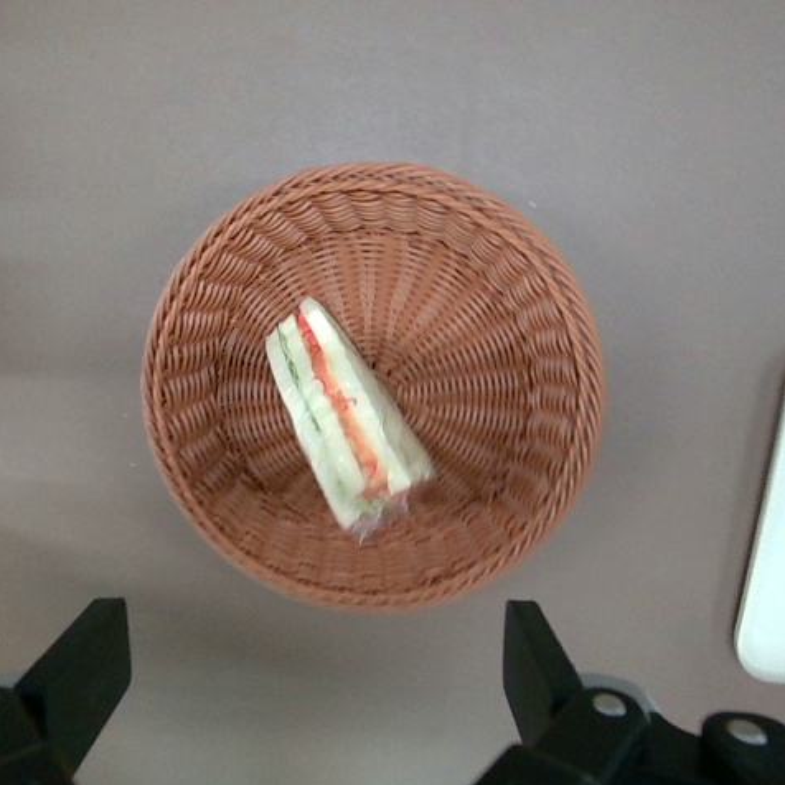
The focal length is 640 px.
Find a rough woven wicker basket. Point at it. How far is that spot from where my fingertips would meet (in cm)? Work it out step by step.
Where the fingertips would meet: pixel (321, 609), depth ≈ 16.3 cm
Rough woven wicker basket: pixel (497, 296), depth ≈ 43.0 cm
Ahead = object depth - fingertip depth = 43.0 - 16.3 = 26.7 cm
Right of the fingertips ≈ 9.8 cm
Down from the fingertips ≈ -12.5 cm
Straight-line distance = √(ahead² + right² + down²) = √(26.7² + 9.8² + (-12.5)²) = 31.1 cm
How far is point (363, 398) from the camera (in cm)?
36.6
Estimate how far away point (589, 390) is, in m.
0.395
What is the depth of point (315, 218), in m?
0.402
